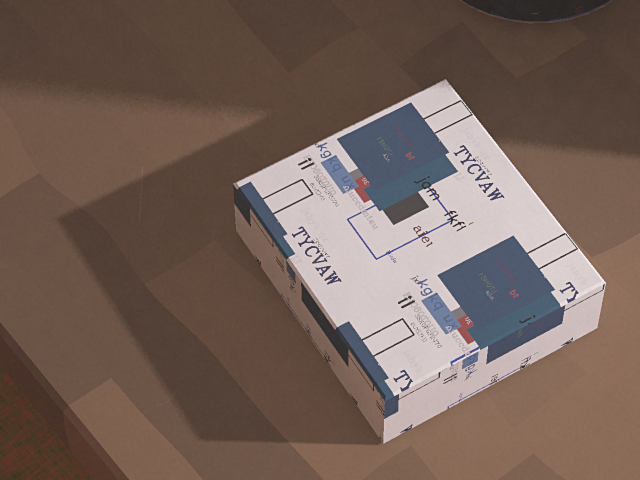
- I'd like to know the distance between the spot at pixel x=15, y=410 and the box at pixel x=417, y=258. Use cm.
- Roughly 74.4 cm.
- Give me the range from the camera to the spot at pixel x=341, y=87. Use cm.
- Roughly 69.4 cm.
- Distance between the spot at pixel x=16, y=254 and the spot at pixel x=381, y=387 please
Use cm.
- Roughly 12.6 cm.
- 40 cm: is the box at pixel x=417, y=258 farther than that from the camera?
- Yes.
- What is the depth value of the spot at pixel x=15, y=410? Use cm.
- Roughly 133.6 cm.
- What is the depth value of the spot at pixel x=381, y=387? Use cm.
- Roughly 60.6 cm.
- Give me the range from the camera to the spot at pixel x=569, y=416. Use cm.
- Roughly 63.1 cm.
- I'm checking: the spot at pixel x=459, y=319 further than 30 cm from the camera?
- Yes.
